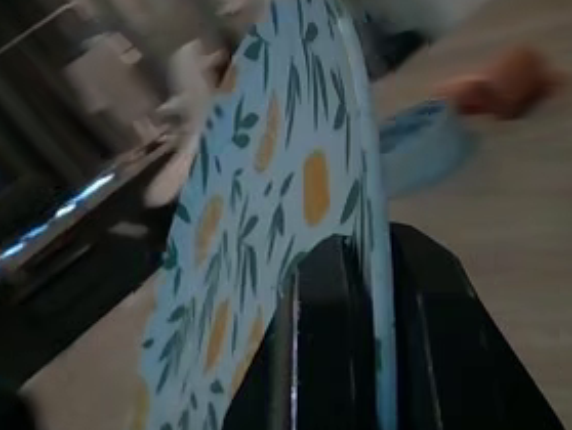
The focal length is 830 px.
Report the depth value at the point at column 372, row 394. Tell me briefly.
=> About 7.8 cm from the camera.
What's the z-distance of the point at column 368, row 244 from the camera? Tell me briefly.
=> About 9.3 cm.
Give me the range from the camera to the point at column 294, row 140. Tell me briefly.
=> The camera is 16.3 cm from the point at column 294, row 140.
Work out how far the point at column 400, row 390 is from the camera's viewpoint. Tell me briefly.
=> Estimated at 7.9 cm.
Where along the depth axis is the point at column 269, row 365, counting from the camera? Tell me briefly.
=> The point at column 269, row 365 sits about 8.0 cm away.
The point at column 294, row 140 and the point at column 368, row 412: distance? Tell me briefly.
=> approx 9.3 cm
